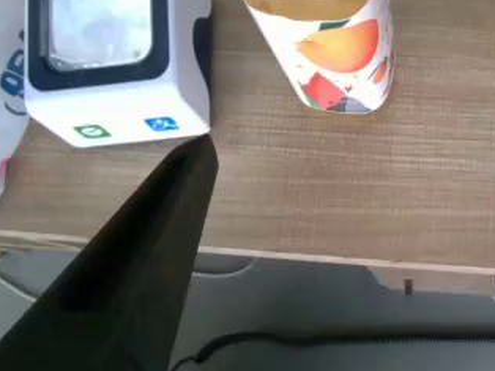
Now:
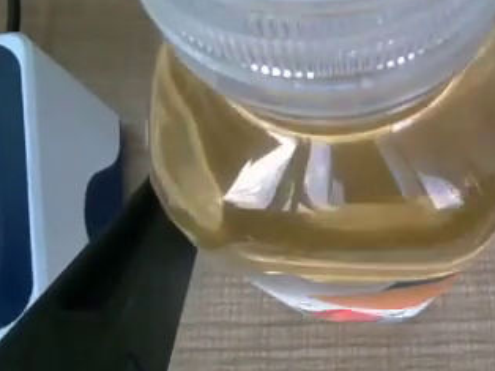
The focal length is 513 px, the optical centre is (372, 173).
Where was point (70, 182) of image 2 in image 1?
[186, 17]
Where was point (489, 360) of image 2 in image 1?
[415, 146]
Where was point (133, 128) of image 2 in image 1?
[219, 0]
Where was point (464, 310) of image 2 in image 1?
[405, 118]
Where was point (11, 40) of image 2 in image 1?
out of view
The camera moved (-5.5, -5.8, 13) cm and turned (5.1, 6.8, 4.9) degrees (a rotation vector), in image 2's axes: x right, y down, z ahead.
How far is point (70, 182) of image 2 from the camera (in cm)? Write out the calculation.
Same point in image 1: (186, 17)
Lens distortion: small
Corrected for the turn = (186, 17) rotated by (-5.1, -6.8, -4.9) degrees = (107, 78)
Shift in y = 78 - 182 = -104 px
Pixels from centre = 78 - 173 = -95 px
Depth = (focal length · move down - pixels from centre · move ahead) / shift = (513 · (-5.8) - (-95) · 13) / (-104) = (-2975.4 - (-1235)) / (-104) = -1740.4 / (-104) = 16.7 cm
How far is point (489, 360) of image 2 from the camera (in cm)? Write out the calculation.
Same point in image 1: (415, 146)
Lens distortion: small
Corrected for the turn = (415, 146) rotated by (-5.1, -6.8, -4.9) degrees = (354, 191)
Shift in y = 191 - 360 = -169 px
Pixels from centre = 191 - 173 = 18 px
Depth = (focal length · move down - pixels from centre · move ahead) / shift = (513 · (-5.8) - 18 · 13) / (-169) = (-2975.4 - 234) / (-169) = -3209.4 / (-169) = 19.0 cm
